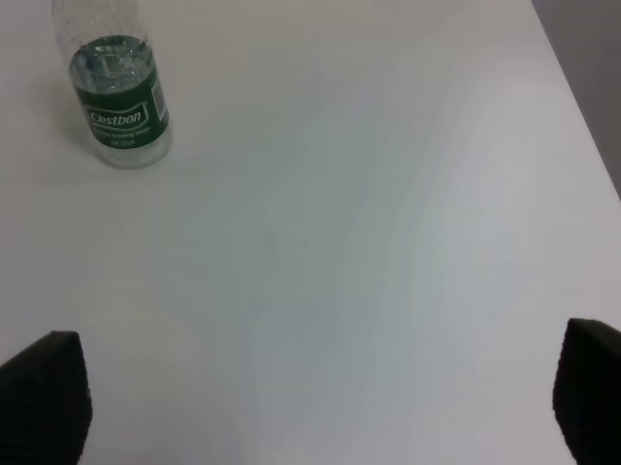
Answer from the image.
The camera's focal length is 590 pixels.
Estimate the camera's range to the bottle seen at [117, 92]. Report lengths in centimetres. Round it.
About 38 cm from the camera.
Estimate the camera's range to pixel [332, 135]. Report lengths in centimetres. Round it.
About 48 cm from the camera.
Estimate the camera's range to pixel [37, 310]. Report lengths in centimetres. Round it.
About 36 cm from the camera.
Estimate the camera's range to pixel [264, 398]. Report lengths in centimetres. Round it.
About 34 cm from the camera.
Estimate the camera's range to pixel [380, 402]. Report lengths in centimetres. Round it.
About 35 cm from the camera.
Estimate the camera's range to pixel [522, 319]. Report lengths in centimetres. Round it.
About 40 cm from the camera.
